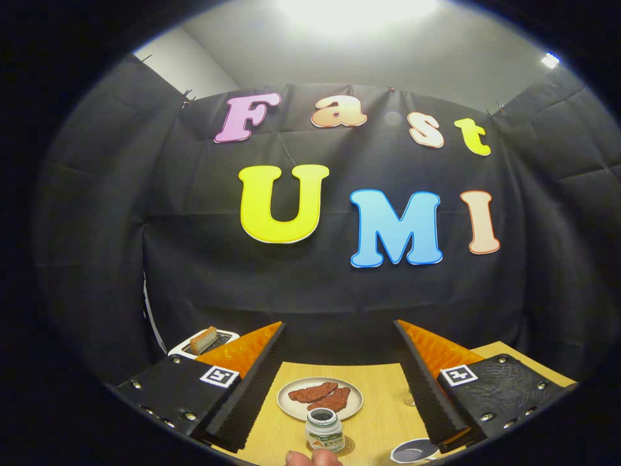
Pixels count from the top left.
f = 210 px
The distance between the lens and the surface at (440, 108) is 749mm.
The distance between the lens and the surface at (322, 125) is 768mm.
The distance between the lens and the surface at (223, 177) is 729mm.
The distance between the lens and the surface at (213, 283) is 673mm.
The distance between the lens and the surface at (303, 334) is 629mm.
